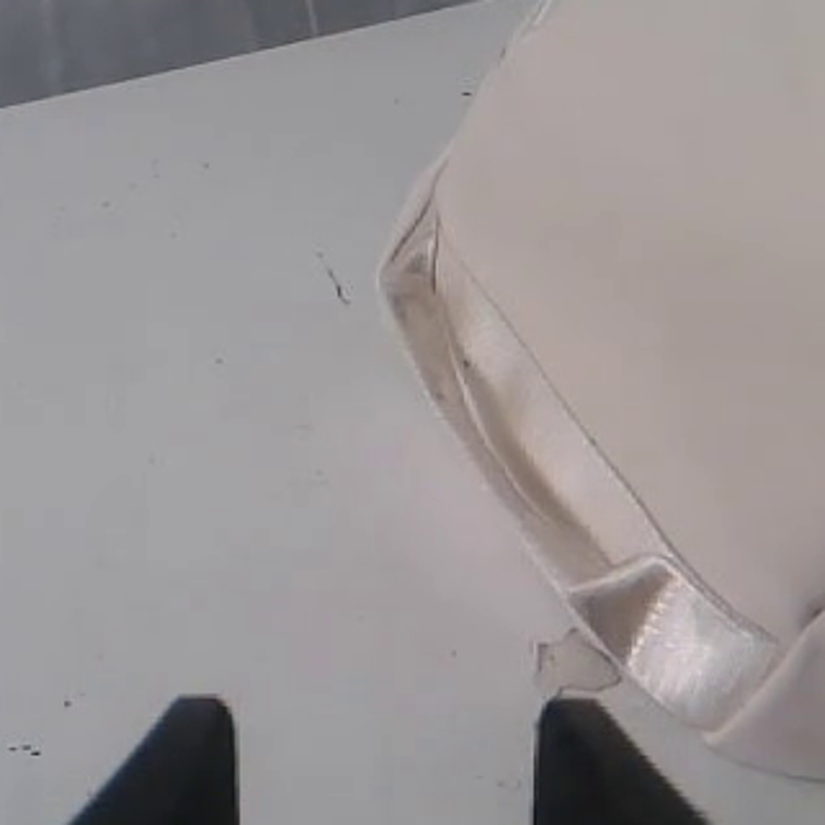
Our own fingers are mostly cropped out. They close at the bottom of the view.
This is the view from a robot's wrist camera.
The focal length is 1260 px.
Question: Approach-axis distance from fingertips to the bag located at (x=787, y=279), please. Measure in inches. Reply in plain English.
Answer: In the pointing direction, the distance still to close between the jaws and the bag located at (x=787, y=279) is 7.2 inches.

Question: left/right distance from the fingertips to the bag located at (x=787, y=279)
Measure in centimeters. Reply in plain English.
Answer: Measured left/right from the fingertips, the bag located at (x=787, y=279) sits 9.3 centimeters to the right.

